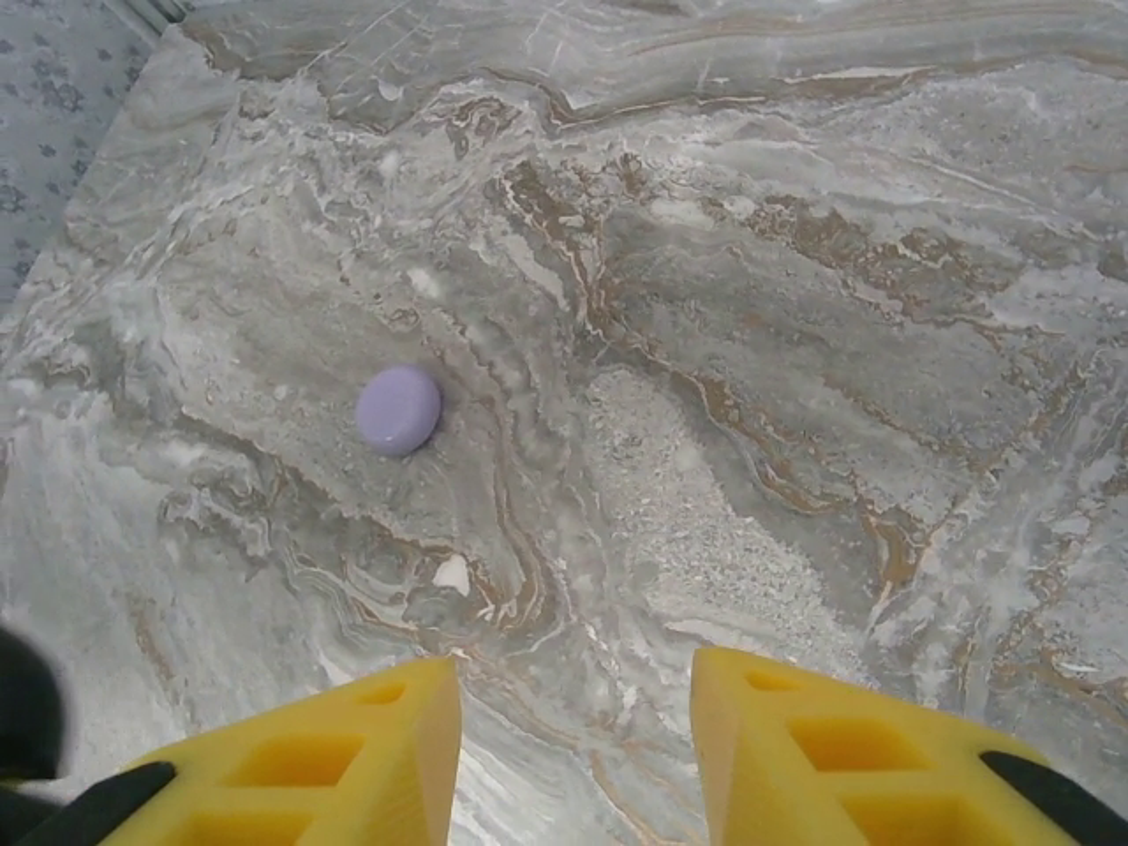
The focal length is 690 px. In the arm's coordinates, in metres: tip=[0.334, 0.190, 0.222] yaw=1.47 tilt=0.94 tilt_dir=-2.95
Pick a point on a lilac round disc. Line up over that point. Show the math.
Lilac round disc: at (400, 400)
Going straight down, the gripper lands at: (764, 722)
Gap right in the image ≈ -0.164 m
Gap up in the image ≈ 0.160 m
Image right, in the arm's axes = (cos(yaw), sin(yaw)) = (cos(1.47), sin(1.47)) = (0.101, 0.995)
Image up, in the arm's axes = (-sin(yaw), cos(yaw)) = (-0.995, 0.101)
Move = gap right · image right + gap up · image up = -0.164 · (0.101, 0.995) + 0.160 · (-0.995, 0.101) = (-0.176, -0.147) m
New position = tip + move = (0.334, 0.190) + (-0.176, -0.147) = (0.158, 0.043) m
Distance to move = √((-0.176)² + (-0.147)²) = 0.229 m
Lined up before the move (within 0.02 m)? 0.229 ≥ 0.02, so no
